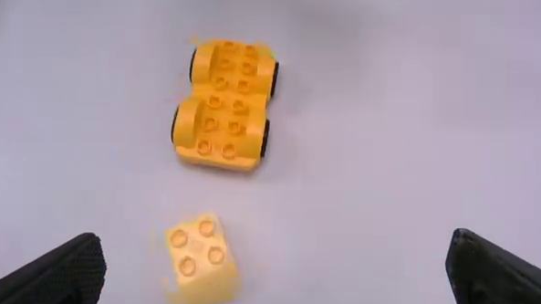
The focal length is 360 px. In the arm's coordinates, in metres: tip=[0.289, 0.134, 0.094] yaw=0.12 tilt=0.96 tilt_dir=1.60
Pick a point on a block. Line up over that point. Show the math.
Block: at (202, 264)
Going straight down, the gripper lands at: (247, 286)
Gap right in the image ≈ -0.026 m
Gap up in the image ≈ 0.010 m
Image right, in the arm's axes = (cos(yaw), sin(yaw)) = (cos(0.12), sin(0.12)) = (0.993, 0.120)
Image up, in the arm's axes = (-sin(yaw), cos(yaw)) = (-0.120, 0.993)
Move = gap right * image right + gap up * image up = -0.026 * (0.993, 0.120) + 0.010 * (-0.120, 0.993) = (-0.027, 0.007) m
New position = tip + move = (0.289, 0.134) + (-0.027, 0.007) = (0.262, 0.141) m
Distance to move = sqrt((-0.027)^2 + 0.007^2) = 0.028 m
Lined up to begin with (within 0.02 m)? 0.028 >= 0.02, so no
